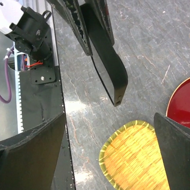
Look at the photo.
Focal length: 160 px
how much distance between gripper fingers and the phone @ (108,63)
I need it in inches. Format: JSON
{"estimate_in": 2.3}
